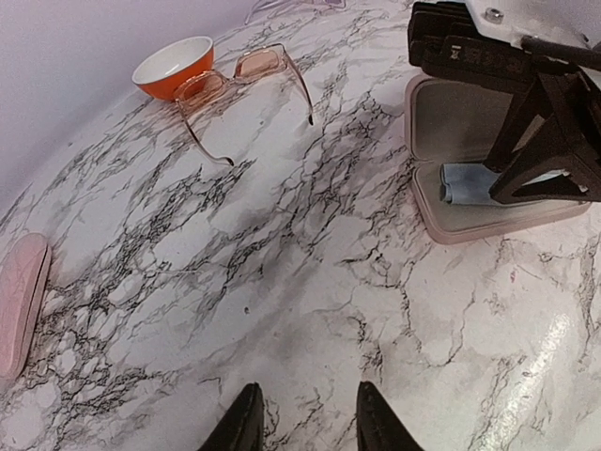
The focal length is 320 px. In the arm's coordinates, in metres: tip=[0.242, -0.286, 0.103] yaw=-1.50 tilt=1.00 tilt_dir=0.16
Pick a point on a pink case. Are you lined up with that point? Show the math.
Pink case: pixel (30, 256)
Spot straight below the gripper: (331, 404)
Gap right in the image ≈ -0.297 m
Gap up in the image ≈ 0.105 m
Image right, in the arm's axes = (cos(yaw), sin(yaw)) = (cos(-1.50), sin(-1.50)) = (0.071, -0.997)
Image up, in the arm's axes = (-sin(yaw), cos(yaw)) = (0.997, 0.071)
Move = gap right × image right + gap up × image up = -0.297 × (0.071, -0.997) + 0.105 × (0.997, 0.071) = (0.084, 0.304) m
Target = tip + move = (0.242, -0.286) + (0.084, 0.304) = (0.326, 0.018) m
Length of the move = √(0.084² + 0.304²) = 0.315 m
Lined up (within 0.02 m)? 0.315 ≥ 0.02, so no
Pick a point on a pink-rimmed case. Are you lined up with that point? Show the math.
Pink-rimmed case: pixel (454, 117)
Spot straight below the gripper: (331, 404)
Gap right in the image ≈ 0.106 m
Gap up in the image ≈ 0.181 m
Image right, in the arm's axes = (cos(yaw), sin(yaw)) = (cos(-1.50), sin(-1.50)) = (0.071, -0.997)
Image up, in the arm's axes = (-sin(yaw), cos(yaw)) = (0.997, 0.071)
Move = gap right × image right + gap up × image up = 0.106 × (0.071, -0.997) + 0.181 × (0.997, 0.071) = (0.188, -0.093) m
Target = tip + move = (0.242, -0.286) + (0.188, -0.093) = (0.430, -0.379) m
Length of the move = √(0.188² + (-0.093)²) = 0.210 m
Lined up (within 0.02 m)? 0.210 ≥ 0.02, so no
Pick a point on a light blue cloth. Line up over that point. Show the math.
Light blue cloth: pixel (468, 182)
Spot straight below the gripper: (331, 404)
Gap right in the image ≈ 0.115 m
Gap up in the image ≈ 0.145 m
Image right, in the arm's axes = (cos(yaw), sin(yaw)) = (cos(-1.50), sin(-1.50)) = (0.071, -0.997)
Image up, in the arm's axes = (-sin(yaw), cos(yaw)) = (0.997, 0.071)
Move = gap right × image right + gap up × image up = 0.115 × (0.071, -0.997) + 0.145 × (0.997, 0.071) = (0.153, -0.104) m
Target = tip + move = (0.242, -0.286) + (0.153, -0.104) = (0.395, -0.390) m
Length of the move = √(0.153² + (-0.104)²) = 0.185 m
Lined up before the move (within 0.02 m)? 0.185 ≥ 0.02, so no
